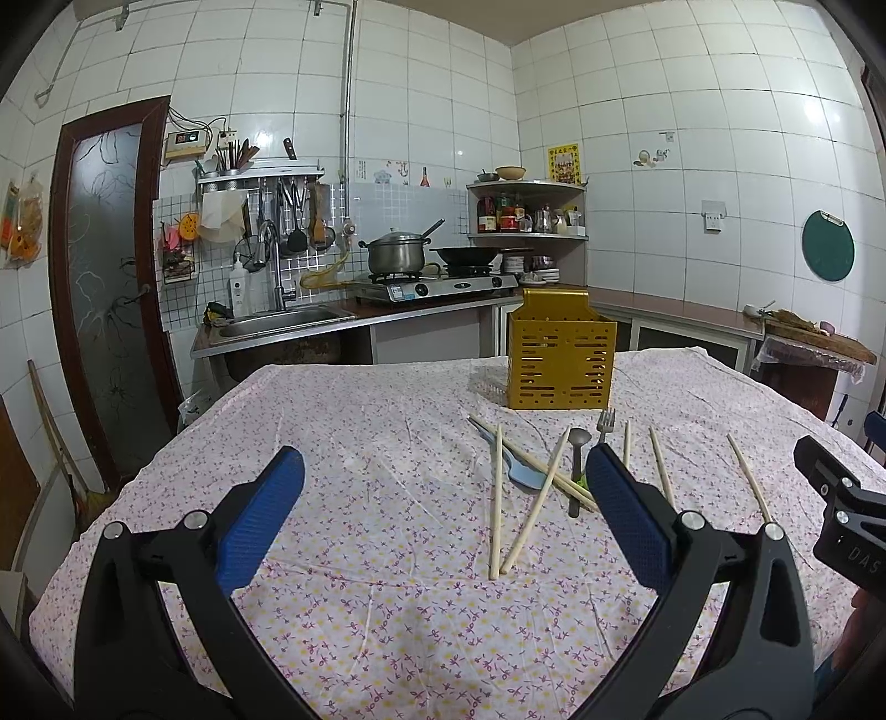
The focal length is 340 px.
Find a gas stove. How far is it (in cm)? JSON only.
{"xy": [395, 288], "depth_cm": 125.0}
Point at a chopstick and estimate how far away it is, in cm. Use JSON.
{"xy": [561, 446], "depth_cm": 36.8}
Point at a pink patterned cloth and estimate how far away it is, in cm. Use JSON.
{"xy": [374, 603], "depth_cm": 18.7}
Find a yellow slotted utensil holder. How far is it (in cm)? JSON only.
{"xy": [561, 343], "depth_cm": 44.7}
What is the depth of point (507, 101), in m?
1.976
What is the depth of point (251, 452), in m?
0.364
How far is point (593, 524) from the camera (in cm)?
25.2
